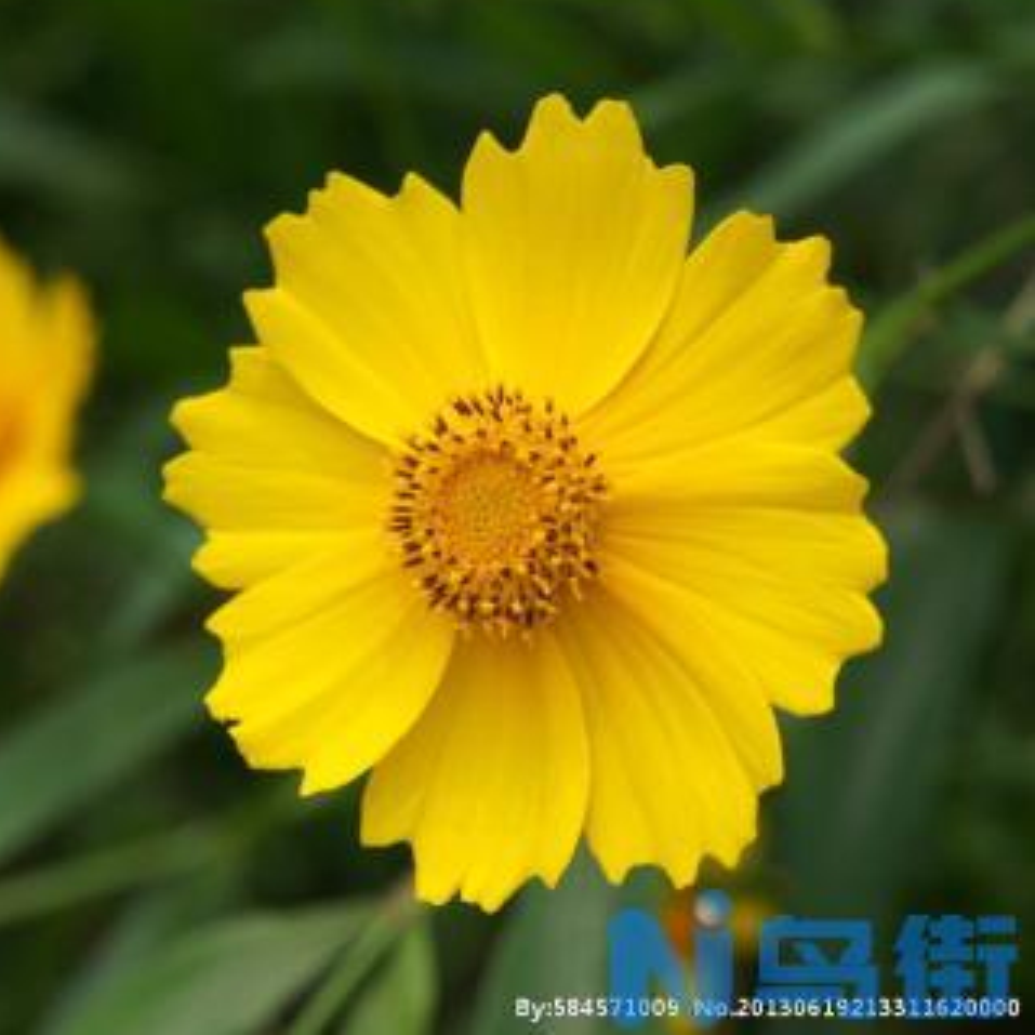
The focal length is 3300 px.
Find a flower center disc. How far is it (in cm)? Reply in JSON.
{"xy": [498, 511], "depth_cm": 21.2}
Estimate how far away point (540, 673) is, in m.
0.210
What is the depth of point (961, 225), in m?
0.294
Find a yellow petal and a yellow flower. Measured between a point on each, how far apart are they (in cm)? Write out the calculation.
Yellow petal: pixel (572, 251), depth ≈ 20.6 cm
Yellow flower: pixel (536, 507), depth ≈ 21.0 cm
Gap in the image plane ≈ 1.6 cm
Depth gap = 21.0 - 20.6 = 0.4 cm
Total distance = sqrt(gap in the image plane^2 + depth gap^2) = sqrt(1.6^2 + 0.4^2) = 1.6 cm
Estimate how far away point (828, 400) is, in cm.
19.7
